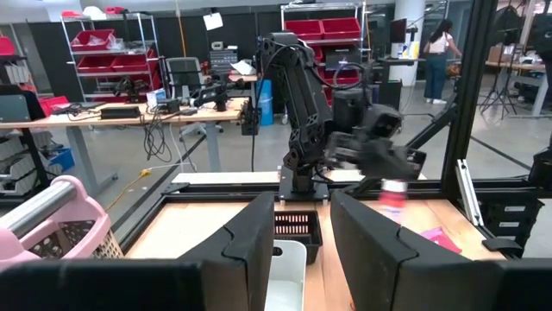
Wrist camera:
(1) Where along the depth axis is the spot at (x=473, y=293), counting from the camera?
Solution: 3.8 centimetres
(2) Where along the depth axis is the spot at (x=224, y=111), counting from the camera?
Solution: 207.6 centimetres
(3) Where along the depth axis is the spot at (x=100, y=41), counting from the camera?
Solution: 425.0 centimetres
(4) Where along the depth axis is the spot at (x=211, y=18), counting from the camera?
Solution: 419.7 centimetres
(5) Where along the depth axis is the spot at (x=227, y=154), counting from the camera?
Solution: 327.9 centimetres
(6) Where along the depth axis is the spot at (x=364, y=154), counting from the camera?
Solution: 44.2 centimetres
